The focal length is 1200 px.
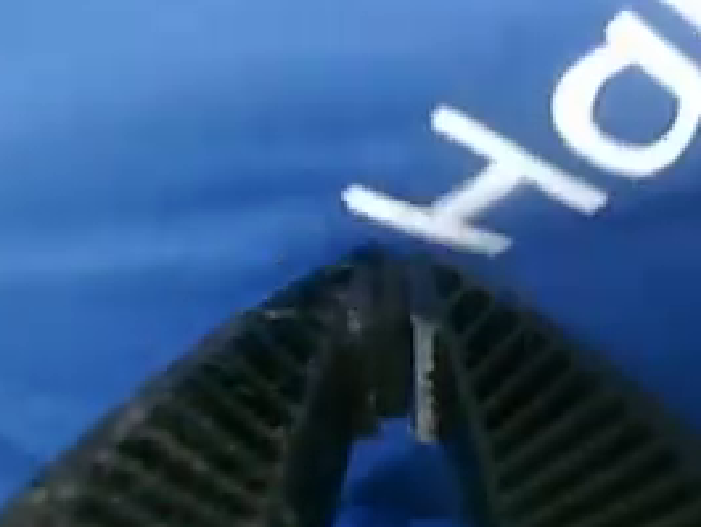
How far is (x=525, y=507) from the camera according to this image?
97 mm

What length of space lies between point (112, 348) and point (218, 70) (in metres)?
0.04

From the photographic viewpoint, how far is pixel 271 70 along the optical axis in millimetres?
130

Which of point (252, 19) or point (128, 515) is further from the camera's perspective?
point (252, 19)

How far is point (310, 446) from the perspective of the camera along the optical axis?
0.353 feet

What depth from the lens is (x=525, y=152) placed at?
5.26 inches

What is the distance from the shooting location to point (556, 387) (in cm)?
10.8

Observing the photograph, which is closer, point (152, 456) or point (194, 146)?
point (152, 456)

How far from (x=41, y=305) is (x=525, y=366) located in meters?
0.06

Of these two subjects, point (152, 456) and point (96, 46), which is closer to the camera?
point (152, 456)

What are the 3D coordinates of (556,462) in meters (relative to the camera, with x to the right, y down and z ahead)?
(0.017, 0.016, 0.100)

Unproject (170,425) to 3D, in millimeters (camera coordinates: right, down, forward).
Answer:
(-15, 13, 106)

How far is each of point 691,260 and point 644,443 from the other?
4.2cm

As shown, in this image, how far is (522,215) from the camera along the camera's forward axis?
137mm

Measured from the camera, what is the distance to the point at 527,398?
0.361 ft

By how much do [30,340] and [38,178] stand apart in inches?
0.79

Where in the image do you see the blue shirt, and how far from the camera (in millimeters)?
[260, 9], 128 millimeters

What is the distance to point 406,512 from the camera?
5.96 inches
